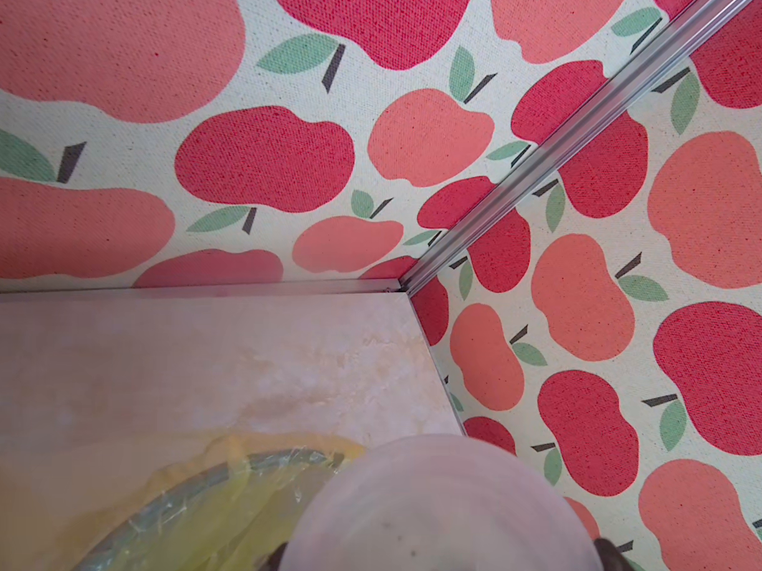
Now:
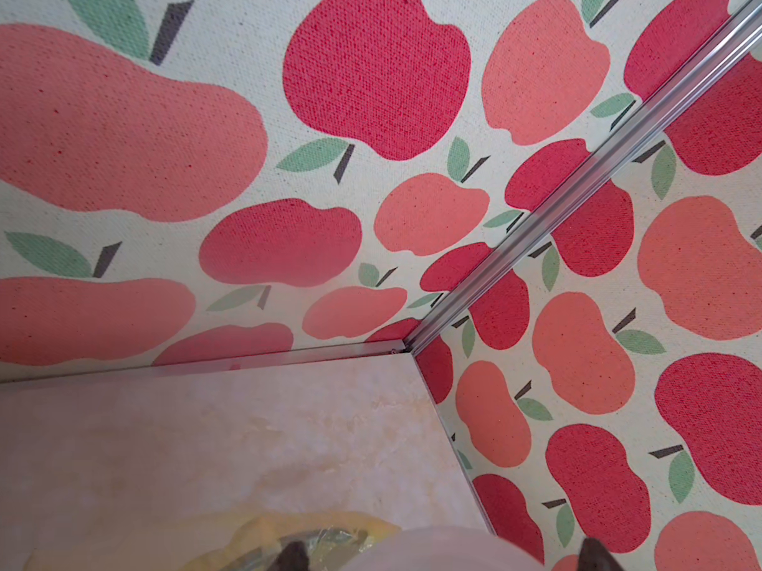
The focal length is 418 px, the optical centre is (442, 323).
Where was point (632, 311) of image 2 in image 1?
[638, 256]
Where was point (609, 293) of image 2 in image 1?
[615, 236]
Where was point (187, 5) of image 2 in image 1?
out of view
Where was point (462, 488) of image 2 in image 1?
[452, 429]
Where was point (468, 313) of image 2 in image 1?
[466, 254]
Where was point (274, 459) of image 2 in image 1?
[261, 389]
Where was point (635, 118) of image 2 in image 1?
[660, 39]
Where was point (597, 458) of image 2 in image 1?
[589, 404]
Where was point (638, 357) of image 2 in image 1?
[639, 304]
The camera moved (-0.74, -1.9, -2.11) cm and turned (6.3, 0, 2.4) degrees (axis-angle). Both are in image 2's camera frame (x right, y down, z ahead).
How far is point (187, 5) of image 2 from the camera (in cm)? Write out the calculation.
Match in image 1: out of view, so can't triangulate
Depth by eye ≈ 25.6 cm
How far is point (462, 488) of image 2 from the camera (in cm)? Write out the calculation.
Match in image 1: (452, 429)
Lens distortion: small, but non-square pixels can throw off triangulation
Depth by eye ≈ 71.5 cm
